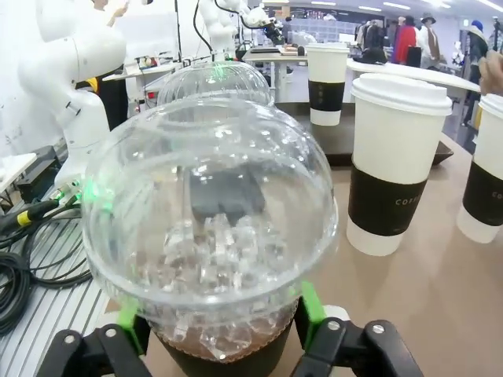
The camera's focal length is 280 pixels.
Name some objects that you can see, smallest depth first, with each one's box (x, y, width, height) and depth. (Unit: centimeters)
white paper coffee cup: [347, 74, 105, 182], 18.6 cm
white paper coffee cup: [457, 94, 46, 149], 25.1 cm
white paper coffee cup: [306, 42, 43, 84], 48.1 cm
dark brown tray: [276, 103, 177, 64], 49.7 cm

